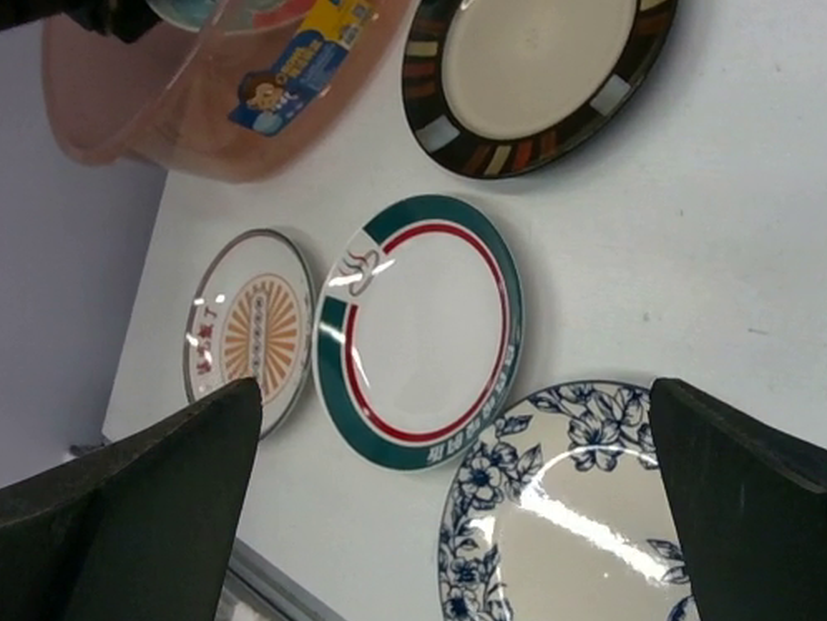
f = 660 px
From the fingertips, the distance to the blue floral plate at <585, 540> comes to 10.5 inches.
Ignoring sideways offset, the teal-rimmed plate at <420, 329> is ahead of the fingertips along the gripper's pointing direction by 8.7 inches.
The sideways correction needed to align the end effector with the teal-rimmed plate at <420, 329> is 1.0 inches to the left.
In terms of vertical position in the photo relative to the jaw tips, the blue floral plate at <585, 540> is further down.
